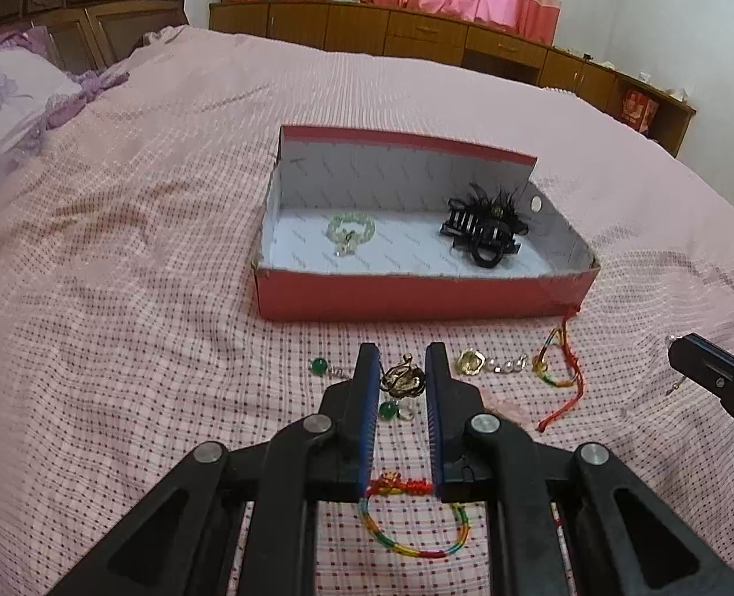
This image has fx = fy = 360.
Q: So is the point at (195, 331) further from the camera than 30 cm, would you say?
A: Nope.
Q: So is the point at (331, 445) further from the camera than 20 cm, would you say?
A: Nope.
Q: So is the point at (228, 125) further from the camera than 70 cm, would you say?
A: Nope.
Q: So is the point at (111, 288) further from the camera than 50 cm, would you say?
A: Nope.
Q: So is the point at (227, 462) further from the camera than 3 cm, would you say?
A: Yep.
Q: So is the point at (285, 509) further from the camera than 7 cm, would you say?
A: Nope.
